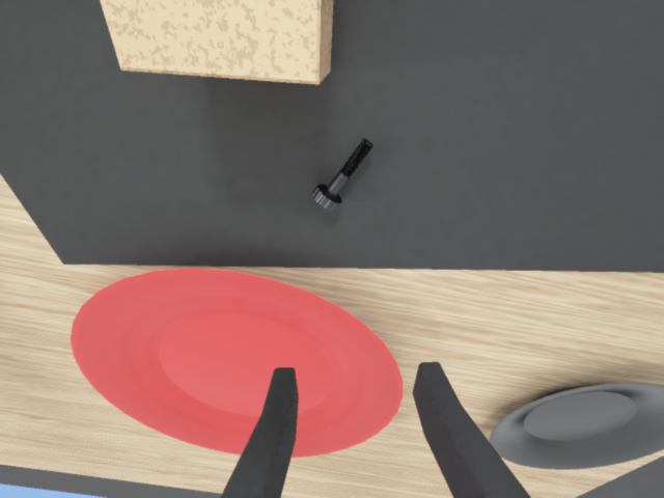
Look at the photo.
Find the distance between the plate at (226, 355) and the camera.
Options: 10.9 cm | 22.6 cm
22.6 cm
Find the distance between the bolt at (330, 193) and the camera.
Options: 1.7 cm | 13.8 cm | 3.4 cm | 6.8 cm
13.8 cm
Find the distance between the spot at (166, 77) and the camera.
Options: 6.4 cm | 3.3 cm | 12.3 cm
12.3 cm
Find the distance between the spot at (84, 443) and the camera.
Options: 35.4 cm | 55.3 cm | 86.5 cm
35.4 cm
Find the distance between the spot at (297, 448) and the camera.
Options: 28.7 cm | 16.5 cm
28.7 cm
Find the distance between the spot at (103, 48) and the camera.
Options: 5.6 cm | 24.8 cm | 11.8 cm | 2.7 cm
11.8 cm
